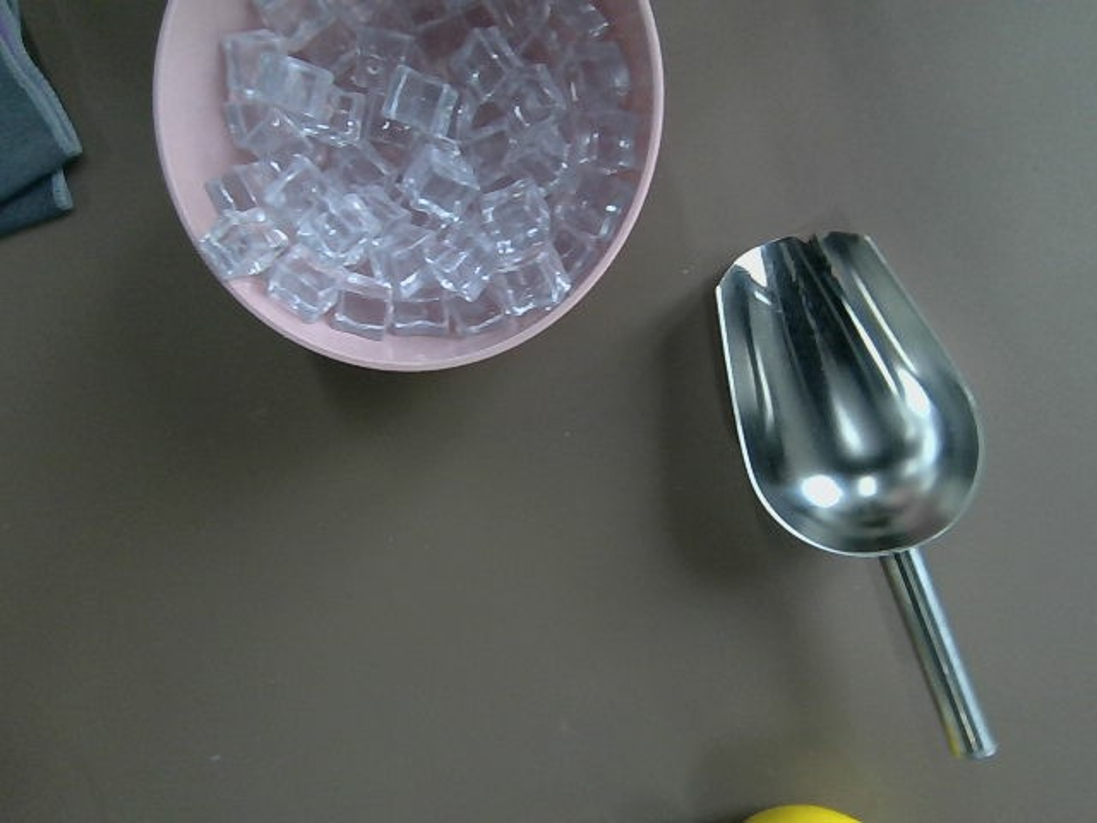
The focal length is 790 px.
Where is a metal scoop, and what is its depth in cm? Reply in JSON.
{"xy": [854, 410], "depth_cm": 36.4}
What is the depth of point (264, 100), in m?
0.341
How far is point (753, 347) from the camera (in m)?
0.362
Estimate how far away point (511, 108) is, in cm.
34.1
